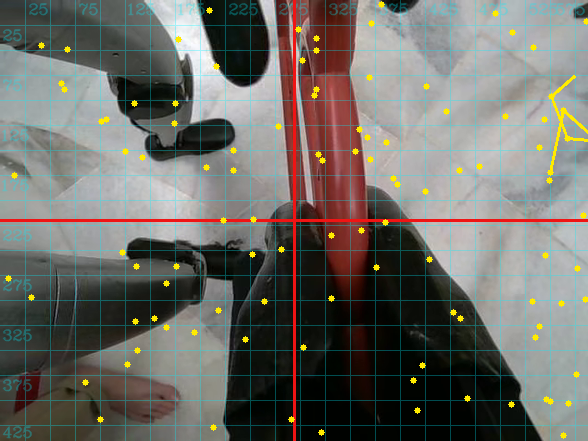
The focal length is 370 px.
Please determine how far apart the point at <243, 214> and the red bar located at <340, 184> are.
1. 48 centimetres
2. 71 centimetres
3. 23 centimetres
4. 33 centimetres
2
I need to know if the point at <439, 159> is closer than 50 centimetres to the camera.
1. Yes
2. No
2
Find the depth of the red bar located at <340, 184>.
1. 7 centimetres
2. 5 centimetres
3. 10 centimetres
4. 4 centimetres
1
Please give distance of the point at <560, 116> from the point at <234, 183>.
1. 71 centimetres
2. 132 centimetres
1
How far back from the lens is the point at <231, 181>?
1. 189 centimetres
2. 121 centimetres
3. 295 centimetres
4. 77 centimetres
4
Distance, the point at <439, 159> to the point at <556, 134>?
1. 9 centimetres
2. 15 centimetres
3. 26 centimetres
3
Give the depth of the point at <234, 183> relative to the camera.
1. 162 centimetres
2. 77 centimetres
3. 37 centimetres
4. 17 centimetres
2
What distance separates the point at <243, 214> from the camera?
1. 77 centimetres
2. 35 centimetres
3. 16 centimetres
1
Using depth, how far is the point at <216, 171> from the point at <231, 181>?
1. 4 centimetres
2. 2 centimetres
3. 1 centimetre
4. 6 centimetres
1
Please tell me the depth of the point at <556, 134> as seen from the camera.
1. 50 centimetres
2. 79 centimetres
2
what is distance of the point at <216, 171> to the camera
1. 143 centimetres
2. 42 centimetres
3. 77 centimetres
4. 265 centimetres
3
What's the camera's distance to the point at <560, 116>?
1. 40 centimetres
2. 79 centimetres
2
